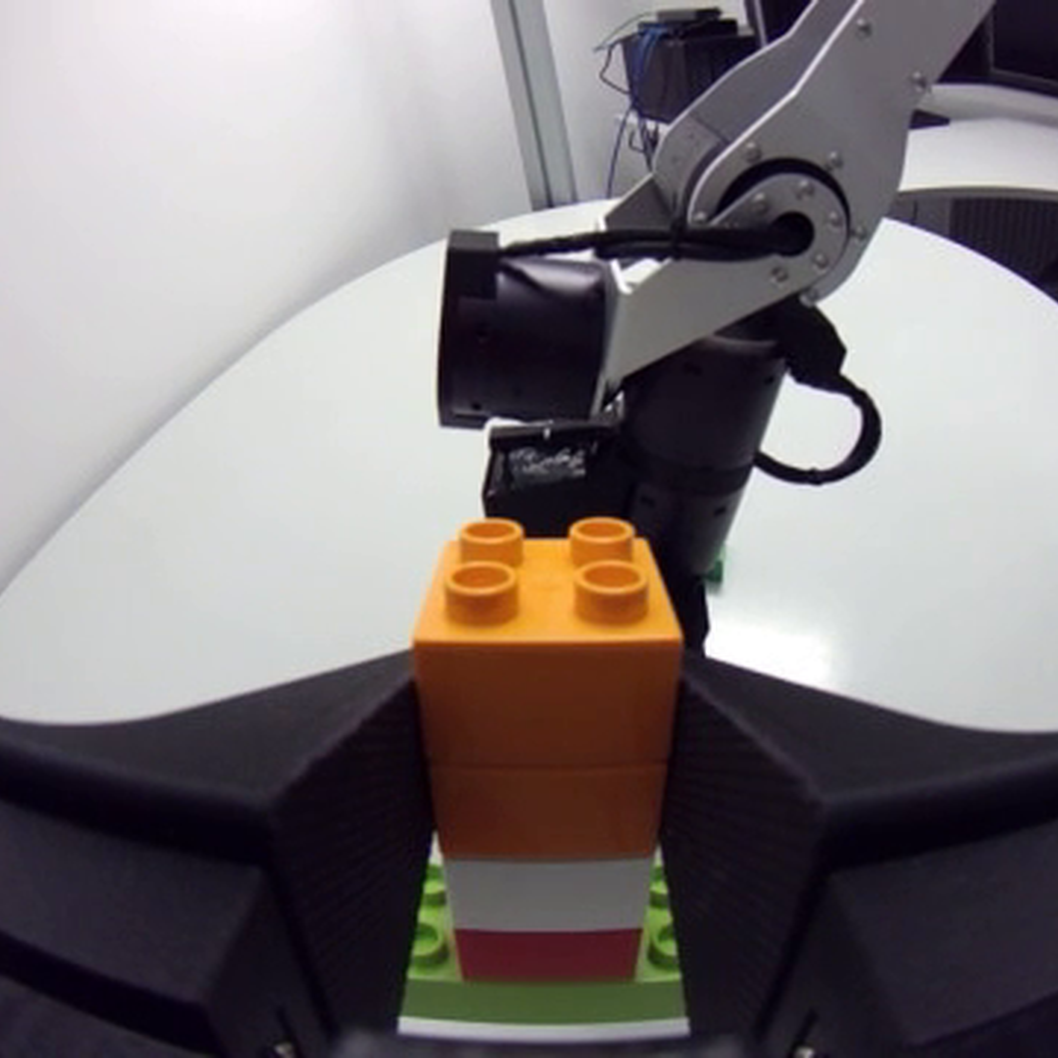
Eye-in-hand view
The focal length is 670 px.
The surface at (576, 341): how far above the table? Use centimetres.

21.0 centimetres

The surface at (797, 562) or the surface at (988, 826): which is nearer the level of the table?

the surface at (797, 562)

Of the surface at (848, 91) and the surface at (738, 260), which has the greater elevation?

the surface at (848, 91)

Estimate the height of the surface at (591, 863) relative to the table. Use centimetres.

21.0 centimetres

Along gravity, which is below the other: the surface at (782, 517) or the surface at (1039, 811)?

the surface at (782, 517)

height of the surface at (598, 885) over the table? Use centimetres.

20.4 centimetres

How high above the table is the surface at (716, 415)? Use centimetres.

17.3 centimetres

